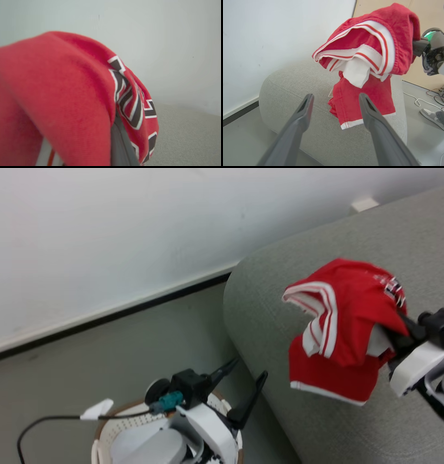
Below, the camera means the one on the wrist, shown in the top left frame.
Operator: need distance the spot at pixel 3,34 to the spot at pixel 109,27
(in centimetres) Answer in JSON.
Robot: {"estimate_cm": 55.8}
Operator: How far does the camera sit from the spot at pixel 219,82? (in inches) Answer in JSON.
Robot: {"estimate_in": 24.9}
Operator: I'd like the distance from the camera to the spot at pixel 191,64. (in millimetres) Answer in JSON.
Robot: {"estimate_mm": 597}
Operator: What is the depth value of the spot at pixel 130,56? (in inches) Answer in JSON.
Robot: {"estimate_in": 23.3}
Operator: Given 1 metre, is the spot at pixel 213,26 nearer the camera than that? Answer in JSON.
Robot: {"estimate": true}
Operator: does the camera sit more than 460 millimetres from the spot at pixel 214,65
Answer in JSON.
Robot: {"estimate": true}
